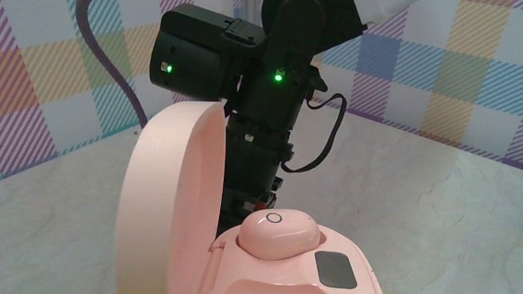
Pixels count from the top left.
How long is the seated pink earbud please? Around 0.021 m long.
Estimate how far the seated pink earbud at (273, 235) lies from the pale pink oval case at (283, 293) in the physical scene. Approximately 0.016 m.
